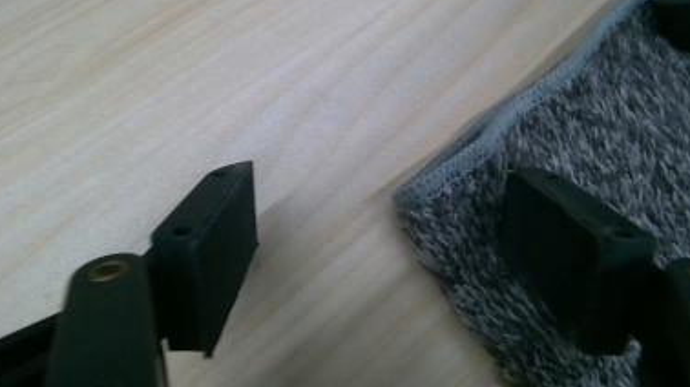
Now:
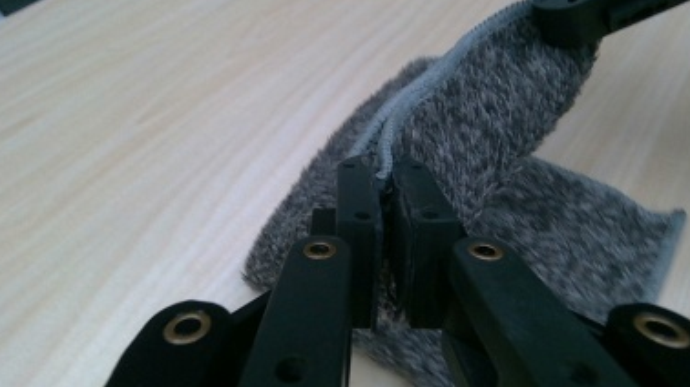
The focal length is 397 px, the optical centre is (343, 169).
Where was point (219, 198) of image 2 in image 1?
[360, 105]
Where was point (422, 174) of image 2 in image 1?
on the gripper
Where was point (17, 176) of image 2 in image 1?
out of view
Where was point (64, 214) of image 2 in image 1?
[111, 80]
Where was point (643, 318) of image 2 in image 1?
on the gripper
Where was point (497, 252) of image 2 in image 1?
on the gripper
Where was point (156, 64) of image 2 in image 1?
out of view
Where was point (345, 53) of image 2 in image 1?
out of view
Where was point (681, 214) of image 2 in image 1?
out of view
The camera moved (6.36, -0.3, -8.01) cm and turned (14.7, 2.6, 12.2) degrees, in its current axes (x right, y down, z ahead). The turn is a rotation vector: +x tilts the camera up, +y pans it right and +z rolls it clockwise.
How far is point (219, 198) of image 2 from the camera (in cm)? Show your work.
In image 1: (360, 105)
Lens distortion: small
Corrected for the turn = (360, 105) rotated by (-14.7, -2.6, -12.2) degrees = (339, 207)
Disparity in x = 339 - 219 = 120 px
Pixels from centre = 339 - 343 = -4 px
Depth = (focal length * move right - pixels from centre * move ahead) / disparity = (397 * 6.36 - (-4) * (-8.01)) / 120 = (2524.92 - 32.04) / 120 = 2492.88 / 120 = 20.8 cm
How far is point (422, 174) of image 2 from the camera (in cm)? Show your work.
In image 1: it moves with the camera, so can't triangulate
Depth ≈ 9.3 cm
